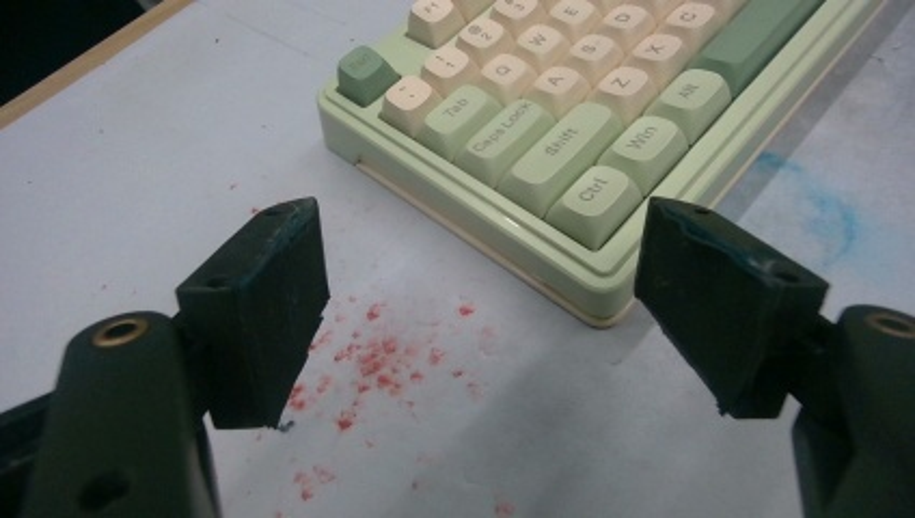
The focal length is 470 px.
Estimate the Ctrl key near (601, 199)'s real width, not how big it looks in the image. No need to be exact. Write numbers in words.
Two centimetres.

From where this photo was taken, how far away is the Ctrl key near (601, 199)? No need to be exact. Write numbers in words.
Thirteen centimetres.

